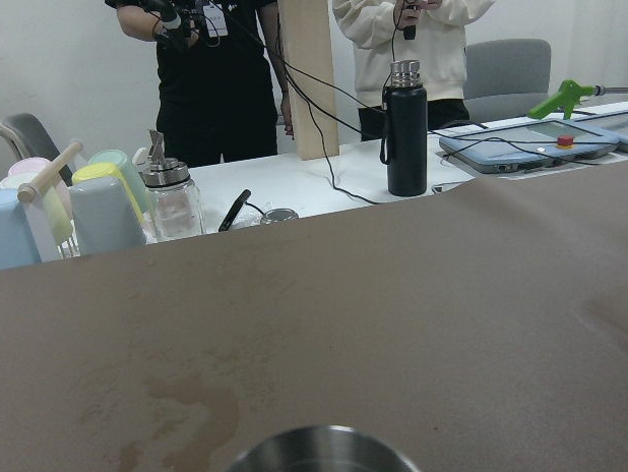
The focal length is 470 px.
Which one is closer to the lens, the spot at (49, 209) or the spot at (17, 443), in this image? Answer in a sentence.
The spot at (17, 443) is closer to the camera.

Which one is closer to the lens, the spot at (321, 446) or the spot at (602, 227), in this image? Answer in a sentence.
The spot at (321, 446) is closer to the camera.

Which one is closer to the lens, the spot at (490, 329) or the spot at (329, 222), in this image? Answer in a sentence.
The spot at (490, 329) is closer to the camera.

